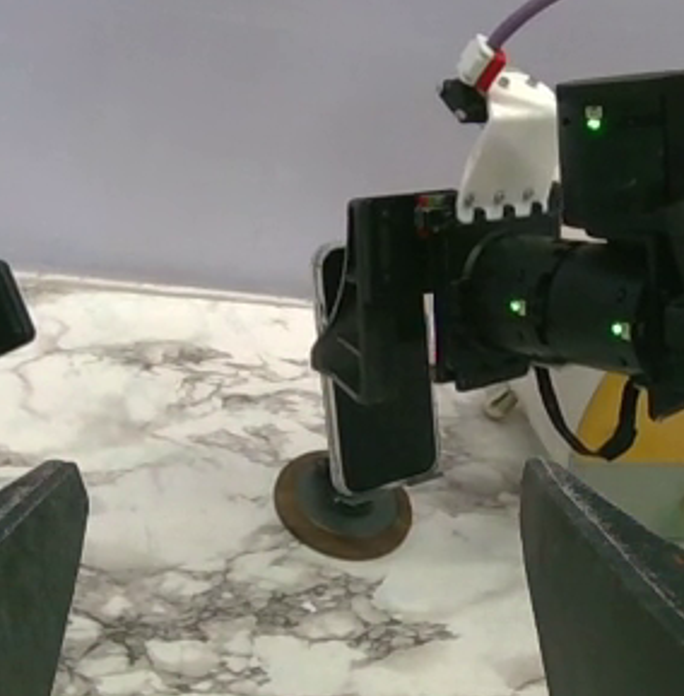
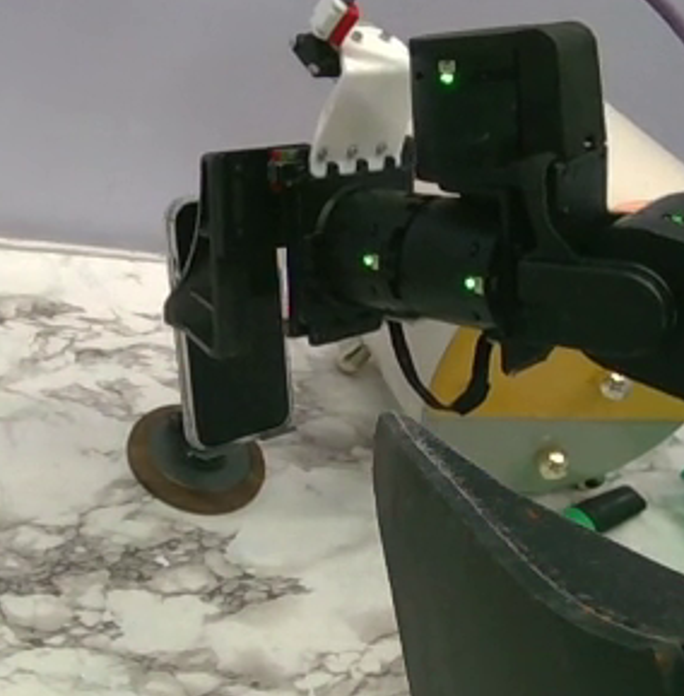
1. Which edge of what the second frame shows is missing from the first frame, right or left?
right
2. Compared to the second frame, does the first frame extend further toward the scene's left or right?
left
